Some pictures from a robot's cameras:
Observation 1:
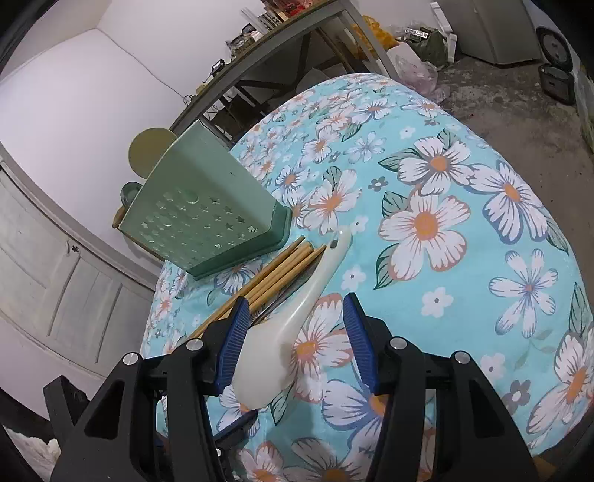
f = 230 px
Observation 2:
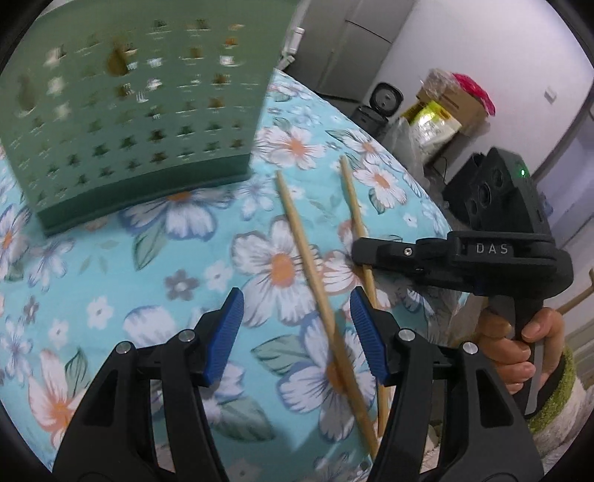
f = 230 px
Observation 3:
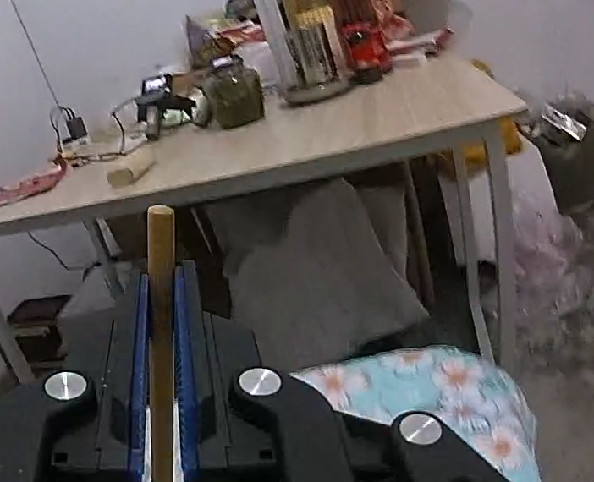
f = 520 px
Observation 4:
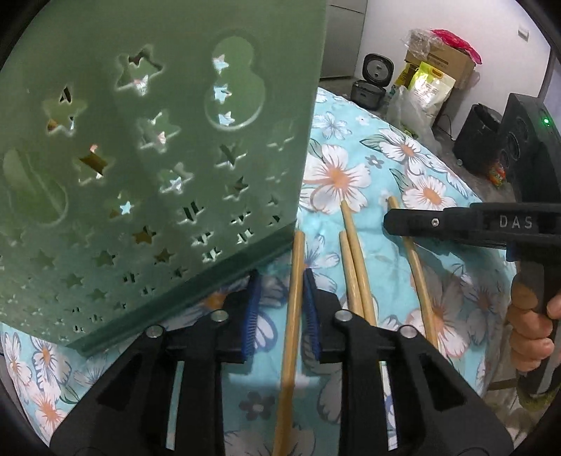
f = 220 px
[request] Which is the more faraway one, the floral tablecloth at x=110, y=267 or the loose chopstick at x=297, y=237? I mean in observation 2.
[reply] From the camera's viewpoint, the farther of the floral tablecloth at x=110, y=267 and the loose chopstick at x=297, y=237 is the loose chopstick.
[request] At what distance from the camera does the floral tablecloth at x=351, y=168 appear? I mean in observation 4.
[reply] Looking through the camera, the floral tablecloth at x=351, y=168 is about 6.8 inches away.
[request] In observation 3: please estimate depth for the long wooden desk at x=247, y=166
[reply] The camera sees the long wooden desk at x=247, y=166 at a depth of 31.3 inches.
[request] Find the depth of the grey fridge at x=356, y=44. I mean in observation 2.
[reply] The grey fridge at x=356, y=44 has a depth from the camera of 52.3 inches.
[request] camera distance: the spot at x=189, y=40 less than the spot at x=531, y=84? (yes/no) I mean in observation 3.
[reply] yes
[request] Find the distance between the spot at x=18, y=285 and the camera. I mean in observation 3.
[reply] The z-distance from the camera to the spot at x=18, y=285 is 70.7 inches.
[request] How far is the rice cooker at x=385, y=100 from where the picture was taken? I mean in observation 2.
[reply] The z-distance from the camera to the rice cooker at x=385, y=100 is 55.2 inches.
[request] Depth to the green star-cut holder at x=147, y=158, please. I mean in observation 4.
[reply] The distance between the lens and the green star-cut holder at x=147, y=158 is 1.8 inches.
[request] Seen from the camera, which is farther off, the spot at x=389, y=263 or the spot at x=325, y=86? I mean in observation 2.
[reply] Of the spot at x=389, y=263 and the spot at x=325, y=86, the camera is farther from the spot at x=325, y=86.
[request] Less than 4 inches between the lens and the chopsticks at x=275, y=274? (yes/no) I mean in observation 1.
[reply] no
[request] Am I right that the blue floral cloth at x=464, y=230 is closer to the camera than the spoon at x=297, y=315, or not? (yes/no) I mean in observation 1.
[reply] yes
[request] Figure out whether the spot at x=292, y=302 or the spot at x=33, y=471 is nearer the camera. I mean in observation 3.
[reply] Between the spot at x=33, y=471 and the spot at x=292, y=302, the lens is nearest to the spot at x=33, y=471.
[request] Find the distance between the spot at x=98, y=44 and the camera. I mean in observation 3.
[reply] From the look of it, the spot at x=98, y=44 is 79.8 inches from the camera.
